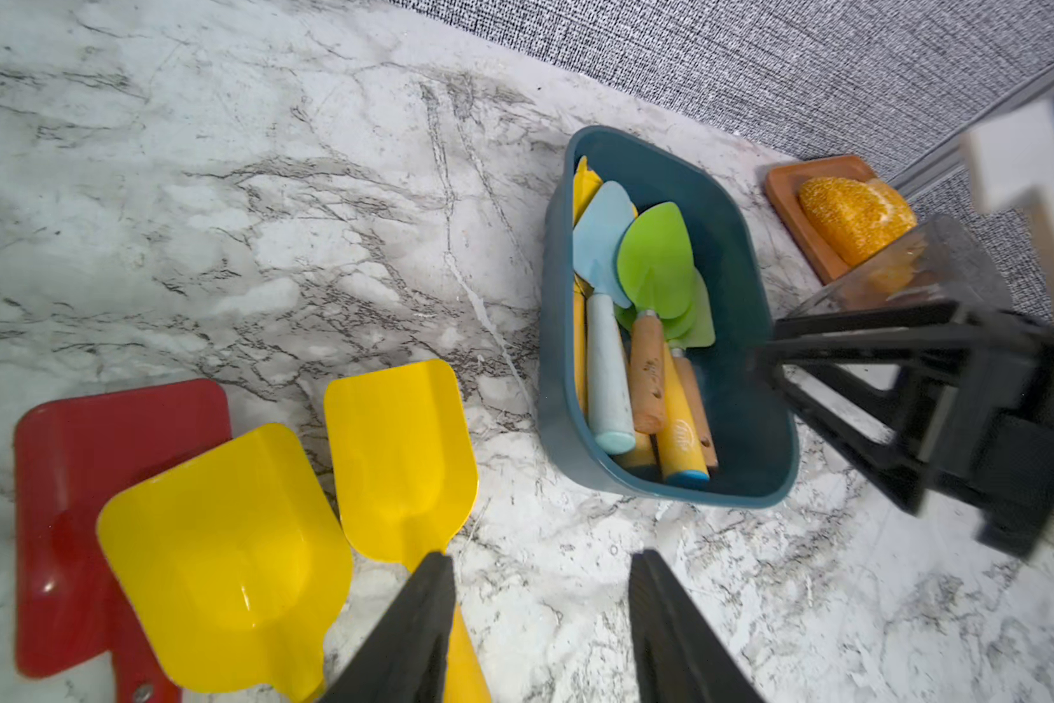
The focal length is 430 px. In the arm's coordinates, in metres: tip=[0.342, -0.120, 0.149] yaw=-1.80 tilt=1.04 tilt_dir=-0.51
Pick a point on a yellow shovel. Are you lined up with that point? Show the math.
Yellow shovel: pixel (396, 420)
Spot straight below the gripper: (411, 577)
Offset right in the picture ~ -0.019 m
Offset up in the picture ~ 0.064 m
Picture right, in the arm's axes = (cos(yaw), sin(yaw)) = (cos(-1.80), sin(-1.80)) = (-0.227, -0.974)
Picture up, in the arm's axes = (-sin(yaw), cos(yaw)) = (0.974, -0.227)
Move = offset right * picture right + offset up * picture up = -0.019 * (-0.227, -0.974) + 0.064 * (0.974, -0.227) = (0.067, 0.004) m
Target = tip + move = (0.342, -0.120) + (0.067, 0.004) = (0.409, -0.116) m
Distance to move = sqrt(0.067**2 + 0.004**2) = 0.067 m
Lined up (within 0.02 m)? 0.067 >= 0.02, so no
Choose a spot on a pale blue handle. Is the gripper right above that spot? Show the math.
Pale blue handle: pixel (612, 431)
Spot straight below the gripper: (411, 577)
Offset right in the picture ~ 0.086 m
Offset up in the picture ~ 0.063 m
Picture right, in the arm's axes = (cos(yaw), sin(yaw)) = (cos(-1.80), sin(-1.80)) = (-0.227, -0.974)
Picture up, in the arm's axes = (-sin(yaw), cos(yaw)) = (0.974, -0.227)
Move = offset right * picture right + offset up * picture up = 0.086 * (-0.227, -0.974) + 0.063 * (0.974, -0.227) = (0.042, -0.098) m
Target = tip + move = (0.342, -0.120) + (0.042, -0.098) = (0.384, -0.218) m
Distance to move = sqrt(0.042**2 + (-0.098)**2) = 0.107 m
Lined up (within 0.02 m)? 0.107 >= 0.02, so no
